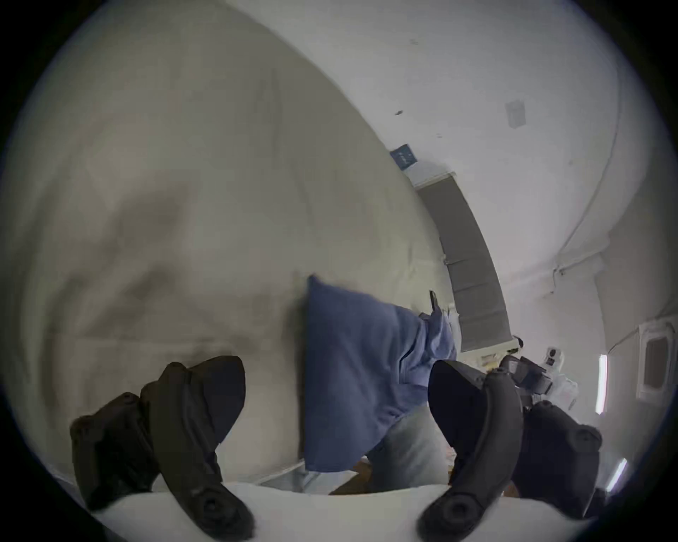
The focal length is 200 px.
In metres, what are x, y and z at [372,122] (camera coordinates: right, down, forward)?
(0.185, -0.842, 0.913)

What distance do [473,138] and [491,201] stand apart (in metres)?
0.80

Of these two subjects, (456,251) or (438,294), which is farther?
(456,251)

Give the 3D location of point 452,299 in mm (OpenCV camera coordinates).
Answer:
(592, 145, 938)

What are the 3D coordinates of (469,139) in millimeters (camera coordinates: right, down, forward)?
(848, -864, 941)

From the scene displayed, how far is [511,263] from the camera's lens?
215.5 cm

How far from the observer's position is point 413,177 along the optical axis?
1304 mm

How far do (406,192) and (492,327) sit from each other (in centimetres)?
79.6

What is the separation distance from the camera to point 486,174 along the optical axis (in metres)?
1.19

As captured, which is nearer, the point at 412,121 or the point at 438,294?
the point at 438,294

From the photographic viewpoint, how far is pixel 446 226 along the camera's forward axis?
3.664 ft

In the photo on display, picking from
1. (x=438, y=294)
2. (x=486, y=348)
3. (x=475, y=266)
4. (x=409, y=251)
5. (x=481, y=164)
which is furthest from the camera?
(x=481, y=164)

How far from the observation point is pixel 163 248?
3.01 inches

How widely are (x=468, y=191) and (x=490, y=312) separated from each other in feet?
3.63

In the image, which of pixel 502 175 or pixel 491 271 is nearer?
pixel 491 271

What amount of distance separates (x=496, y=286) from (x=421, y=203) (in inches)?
24.36

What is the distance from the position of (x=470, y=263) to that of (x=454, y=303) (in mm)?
251

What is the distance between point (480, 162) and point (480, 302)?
103.5cm

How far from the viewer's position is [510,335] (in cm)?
73.6

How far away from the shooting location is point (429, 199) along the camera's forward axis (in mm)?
1243

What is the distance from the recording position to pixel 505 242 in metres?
1.97

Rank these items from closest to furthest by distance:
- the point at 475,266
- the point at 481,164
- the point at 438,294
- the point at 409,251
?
1. the point at 409,251
2. the point at 438,294
3. the point at 475,266
4. the point at 481,164

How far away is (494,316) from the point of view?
2.670ft
